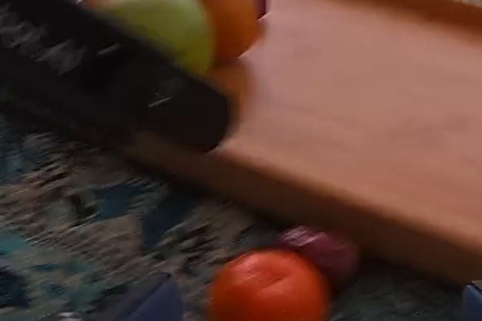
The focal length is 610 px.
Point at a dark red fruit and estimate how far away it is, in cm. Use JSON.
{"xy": [324, 251], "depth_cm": 20.3}
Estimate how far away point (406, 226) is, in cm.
21.0
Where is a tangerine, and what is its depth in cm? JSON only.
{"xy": [268, 306], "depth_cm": 17.4}
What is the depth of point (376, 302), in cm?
20.8
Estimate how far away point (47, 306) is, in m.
0.185
